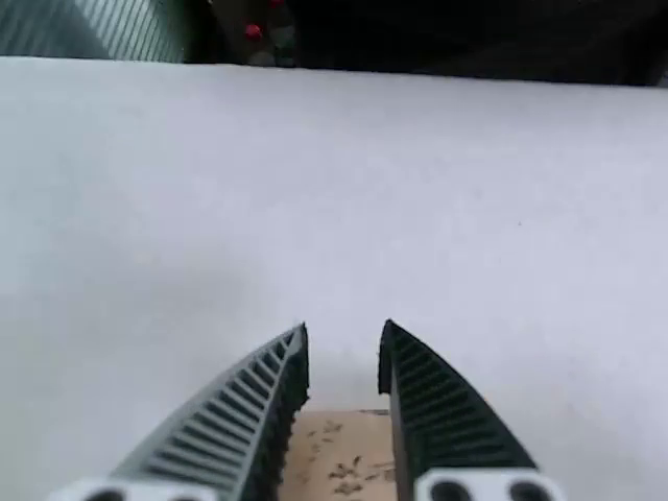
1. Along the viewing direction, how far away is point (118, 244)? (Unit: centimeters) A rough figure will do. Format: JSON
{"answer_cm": 23}
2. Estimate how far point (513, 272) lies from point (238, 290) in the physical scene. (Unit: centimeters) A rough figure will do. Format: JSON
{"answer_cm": 13}
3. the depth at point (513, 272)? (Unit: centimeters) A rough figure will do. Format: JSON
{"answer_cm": 22}
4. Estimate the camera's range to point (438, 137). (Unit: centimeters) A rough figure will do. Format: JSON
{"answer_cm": 24}
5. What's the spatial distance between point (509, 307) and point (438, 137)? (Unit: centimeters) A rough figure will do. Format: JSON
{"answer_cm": 9}
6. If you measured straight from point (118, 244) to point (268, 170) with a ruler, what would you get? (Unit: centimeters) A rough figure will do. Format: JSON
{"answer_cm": 8}
